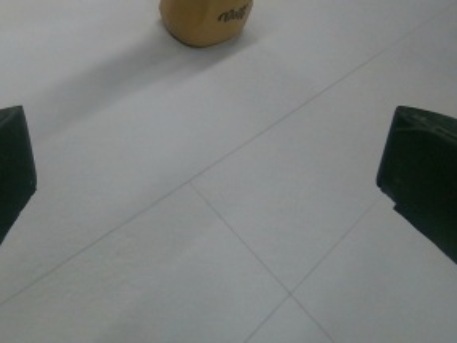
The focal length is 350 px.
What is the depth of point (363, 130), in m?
0.290
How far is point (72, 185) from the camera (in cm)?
22.1
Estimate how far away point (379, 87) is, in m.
0.327
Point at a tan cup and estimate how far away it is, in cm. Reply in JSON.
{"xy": [206, 2], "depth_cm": 28.2}
